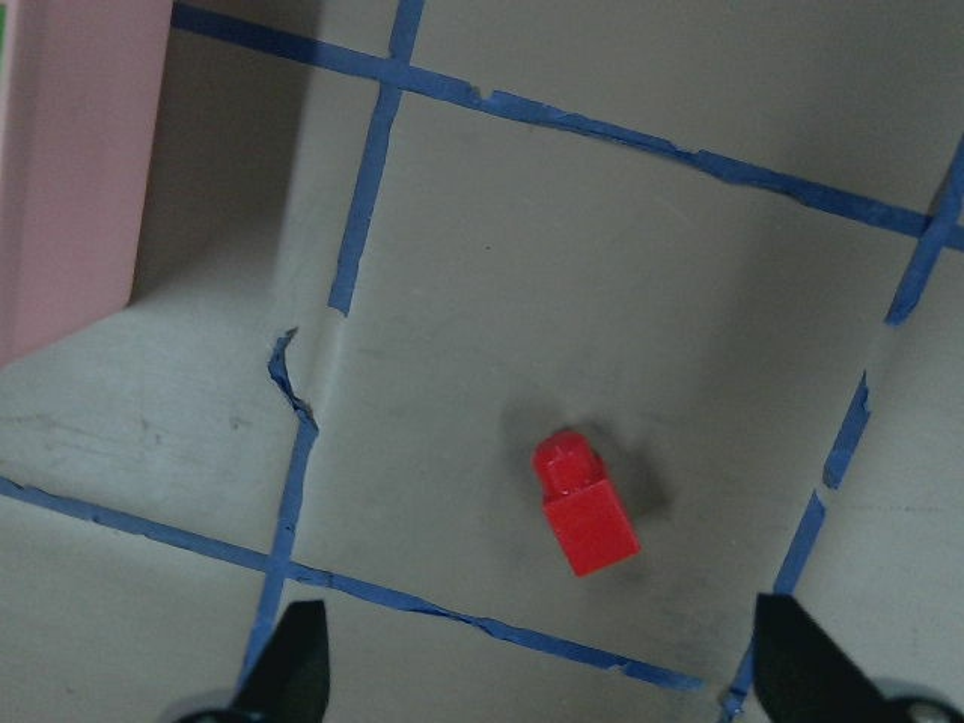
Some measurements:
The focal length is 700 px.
Is the pointing axis of your fingers within 2 cm of the red block at [588, 515]?
=> No.
From the fingertips, how far forward (along the gripper axis) is the red block at [588, 515] (centimeters)?
=> 13.8 cm.
